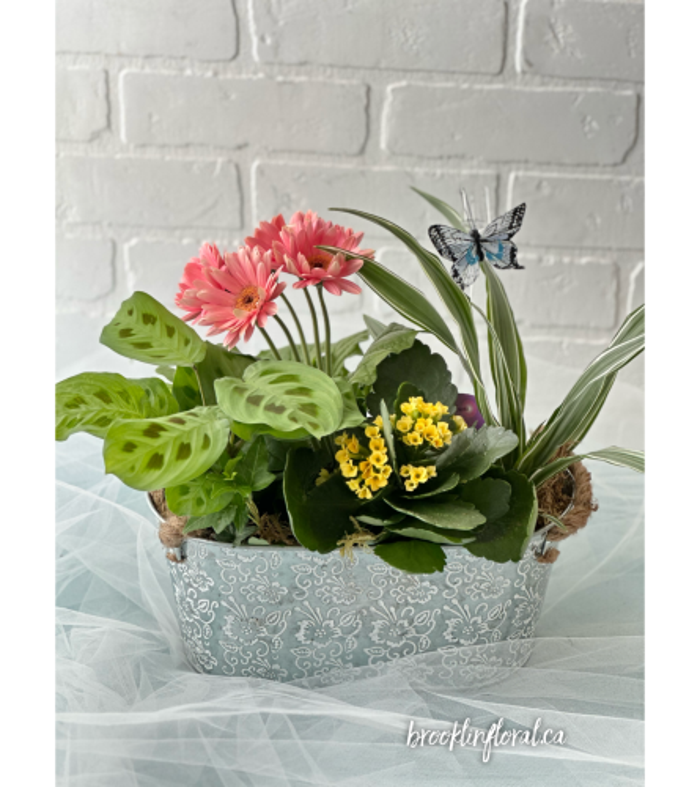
**What's the distance to the long grassy leaf near (449, 302) from the camera position in cm? Roughly is fine.**
89

**Out of pixel (92, 524) and the potted plant arrangement near (343, 455), which is closer in?**
potted plant arrangement near (343, 455)

**Does the metal planter near (348, 609) fall at a range of less than 100 centimeters from the camera? Yes or no?**
yes

**what depth is the pink gerbera daisy near (309, 254) at
Report lengths in cm. Roughly is fine.**
86

**Guess how far the prayer plant leaf near (283, 397) is from the lens. Report lengths in cm. Roughly is fine.**
78

